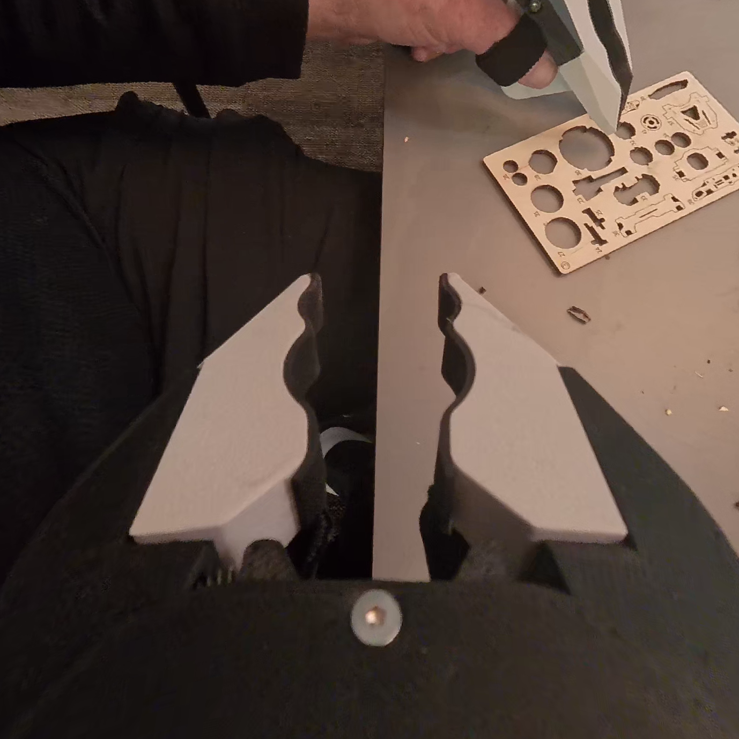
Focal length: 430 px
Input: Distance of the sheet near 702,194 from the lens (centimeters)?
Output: It's roughly 24.8 centimeters from the lens.
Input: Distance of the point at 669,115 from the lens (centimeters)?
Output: It's roughly 26.0 centimeters from the lens.
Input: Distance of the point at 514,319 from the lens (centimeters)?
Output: It's roughly 23.9 centimeters from the lens.
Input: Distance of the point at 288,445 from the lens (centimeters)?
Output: It's roughly 7.7 centimeters from the lens.
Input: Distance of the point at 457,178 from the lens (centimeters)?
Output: It's roughly 25.7 centimeters from the lens.
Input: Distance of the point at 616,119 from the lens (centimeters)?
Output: It's roughly 24.1 centimeters from the lens.
